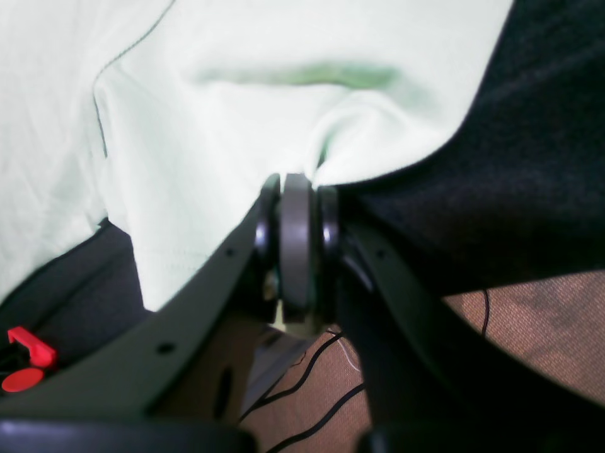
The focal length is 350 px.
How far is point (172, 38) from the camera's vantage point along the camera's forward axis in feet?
0.42

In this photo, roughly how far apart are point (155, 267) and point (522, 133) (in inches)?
5.41

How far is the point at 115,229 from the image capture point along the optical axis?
18.0cm

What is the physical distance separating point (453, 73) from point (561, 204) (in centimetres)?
4.2

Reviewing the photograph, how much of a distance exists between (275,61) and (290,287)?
67 millimetres

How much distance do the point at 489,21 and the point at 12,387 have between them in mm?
302

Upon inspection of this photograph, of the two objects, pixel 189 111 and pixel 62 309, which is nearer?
pixel 189 111

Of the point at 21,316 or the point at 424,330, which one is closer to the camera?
the point at 424,330

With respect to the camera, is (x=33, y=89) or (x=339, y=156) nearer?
(x=339, y=156)

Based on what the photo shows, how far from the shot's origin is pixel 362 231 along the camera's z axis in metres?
0.09

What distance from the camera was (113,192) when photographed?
6.69 inches

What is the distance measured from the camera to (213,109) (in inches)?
4.78

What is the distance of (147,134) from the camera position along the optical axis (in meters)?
0.14

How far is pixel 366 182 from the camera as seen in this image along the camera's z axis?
0.326 feet

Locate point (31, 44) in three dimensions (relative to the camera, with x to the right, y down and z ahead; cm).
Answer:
(-14.1, -9.5, 18.0)

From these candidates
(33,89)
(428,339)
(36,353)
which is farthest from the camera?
(36,353)

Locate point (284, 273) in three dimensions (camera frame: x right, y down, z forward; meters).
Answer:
(-0.005, 0.012, 0.089)

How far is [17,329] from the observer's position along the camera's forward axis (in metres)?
0.27

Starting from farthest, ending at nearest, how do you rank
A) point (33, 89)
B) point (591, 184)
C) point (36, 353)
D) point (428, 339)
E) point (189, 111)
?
point (36, 353), point (33, 89), point (189, 111), point (591, 184), point (428, 339)

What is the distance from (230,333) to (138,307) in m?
0.14

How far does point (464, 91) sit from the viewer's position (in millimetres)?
87

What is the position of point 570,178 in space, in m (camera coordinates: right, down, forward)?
(0.065, -0.012, 0.082)
